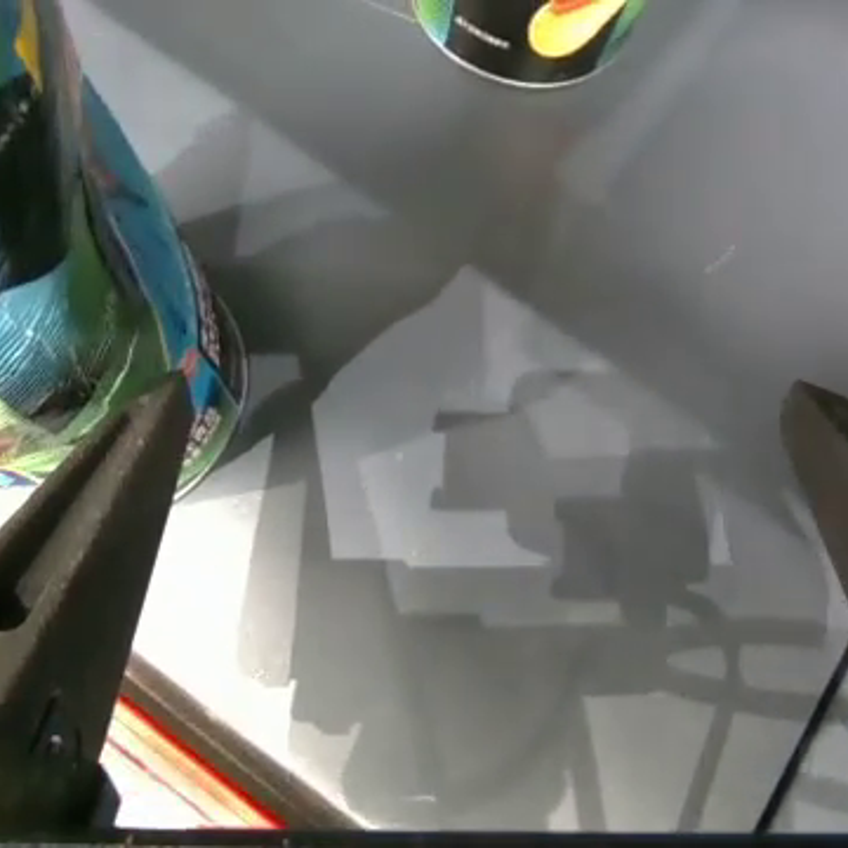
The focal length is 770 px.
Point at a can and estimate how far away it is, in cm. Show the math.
Location: (531, 43)
Endpoints: (436, 43), (620, 43)
Size in the image = 620 − 436 = 184 px
Physical size ≈ 5.1 cm
Depth = focal length × physical size ÷ size in the image = 770 × 5.1 ÷ 184 = 21.3 cm
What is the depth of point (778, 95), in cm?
24.0
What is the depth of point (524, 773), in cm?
17.0
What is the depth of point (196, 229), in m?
0.210
